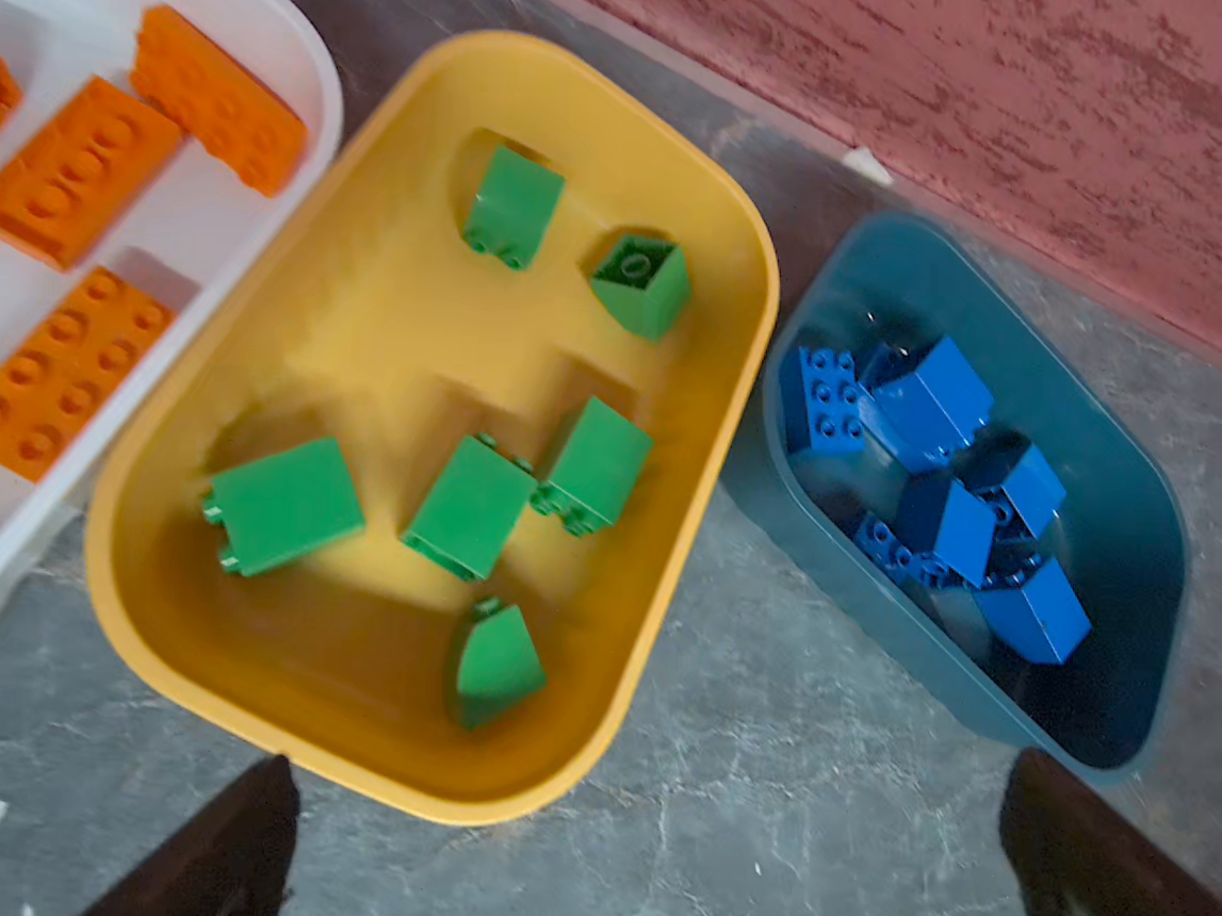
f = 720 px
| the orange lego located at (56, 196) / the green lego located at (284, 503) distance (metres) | 0.13 |
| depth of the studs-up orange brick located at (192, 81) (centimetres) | 26 |
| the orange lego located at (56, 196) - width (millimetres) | 38 |
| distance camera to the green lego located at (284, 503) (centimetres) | 23 |
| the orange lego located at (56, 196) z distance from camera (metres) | 0.25 |
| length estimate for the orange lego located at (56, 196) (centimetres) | 6 |
